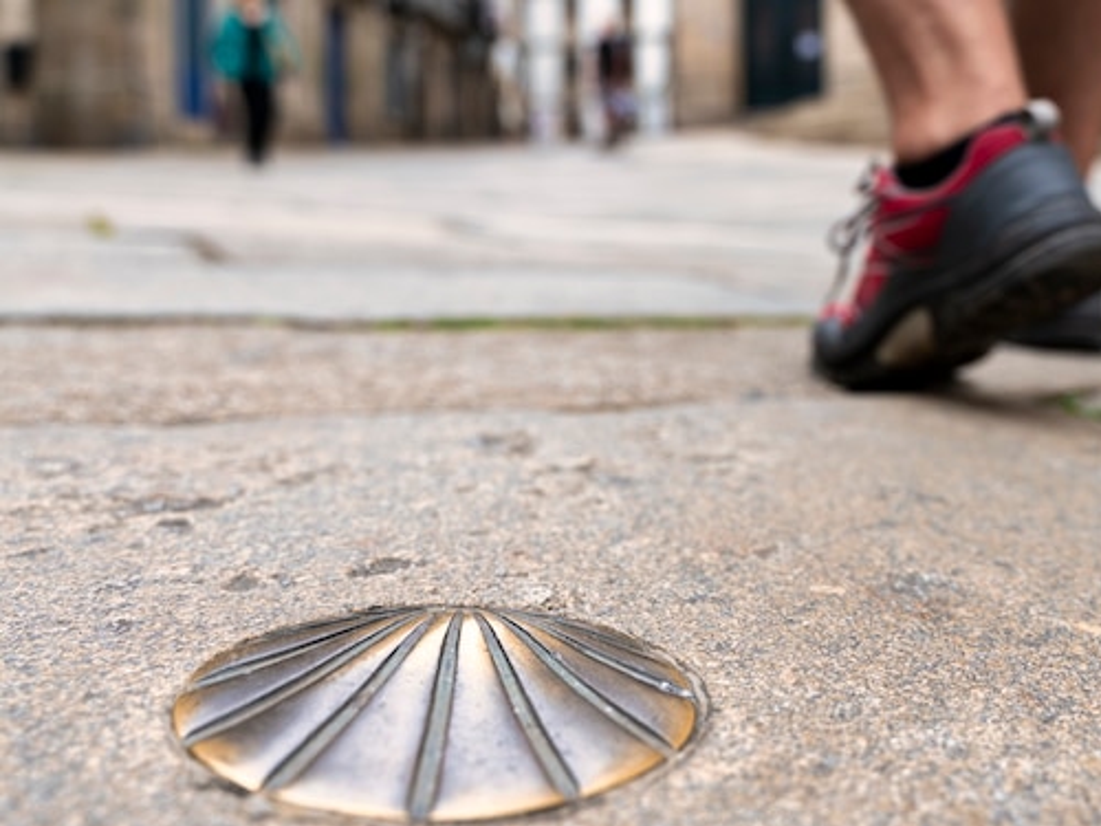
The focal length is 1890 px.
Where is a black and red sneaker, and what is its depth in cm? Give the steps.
Pixel: (963, 258)
Edges: (815, 362), (1080, 177)
Size in pixels = sqrt((1080 - 815)^2 + (362 - 177)^2) = 323 px
True size ≈ 19.0 cm
Distance = focal length * true size / size in pixels = 1890 * 19.0 / 323 = 111.2 cm
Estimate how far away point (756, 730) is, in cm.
72.9
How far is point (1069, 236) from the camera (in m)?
1.072
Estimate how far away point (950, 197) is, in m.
1.121
